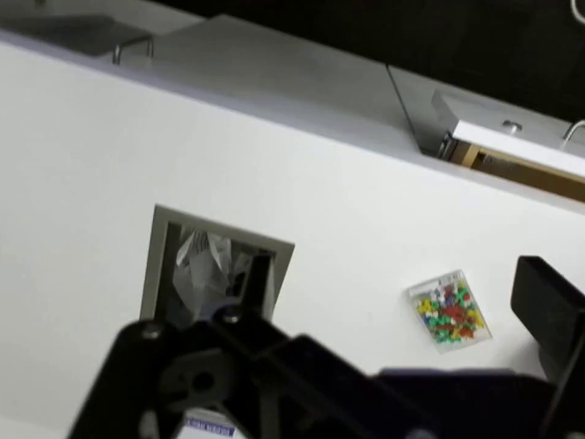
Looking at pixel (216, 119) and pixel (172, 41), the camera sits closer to pixel (216, 119).
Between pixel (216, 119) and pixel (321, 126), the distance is 11.0 cm.
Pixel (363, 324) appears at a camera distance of 55.9 cm.
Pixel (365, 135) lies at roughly 48.9 cm from the camera.
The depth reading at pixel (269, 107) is 48.1 cm.
